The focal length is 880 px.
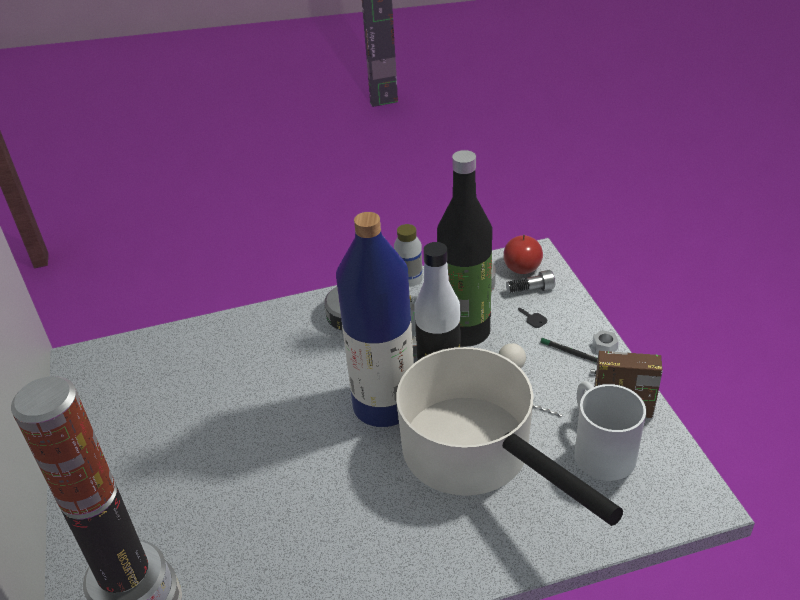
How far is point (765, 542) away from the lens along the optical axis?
1816 mm

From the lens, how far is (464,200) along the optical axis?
1153 mm

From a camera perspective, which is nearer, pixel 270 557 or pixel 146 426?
pixel 270 557

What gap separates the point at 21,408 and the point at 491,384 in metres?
0.630

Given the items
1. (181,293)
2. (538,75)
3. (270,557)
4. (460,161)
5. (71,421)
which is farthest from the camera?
(538,75)

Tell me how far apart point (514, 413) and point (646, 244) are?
1.572 metres

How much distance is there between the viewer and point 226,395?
1243 millimetres

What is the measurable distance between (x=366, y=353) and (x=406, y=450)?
133 mm

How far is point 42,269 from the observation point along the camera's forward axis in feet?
8.737

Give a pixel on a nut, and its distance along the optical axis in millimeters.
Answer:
(606, 338), 1280 millimeters

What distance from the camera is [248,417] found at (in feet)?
3.967

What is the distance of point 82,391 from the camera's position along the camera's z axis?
1265mm

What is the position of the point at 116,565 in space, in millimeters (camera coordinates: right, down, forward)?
(-278, 261, 861)

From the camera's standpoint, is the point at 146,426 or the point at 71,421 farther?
the point at 146,426

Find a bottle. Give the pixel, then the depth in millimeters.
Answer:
[410,252], 1363 millimeters

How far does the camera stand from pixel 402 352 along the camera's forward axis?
111.1 cm

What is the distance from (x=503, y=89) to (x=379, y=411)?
96.88 inches

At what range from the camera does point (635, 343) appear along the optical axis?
7.493 feet

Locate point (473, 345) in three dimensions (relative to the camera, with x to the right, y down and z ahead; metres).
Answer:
(0.108, 0.067, 1.294)
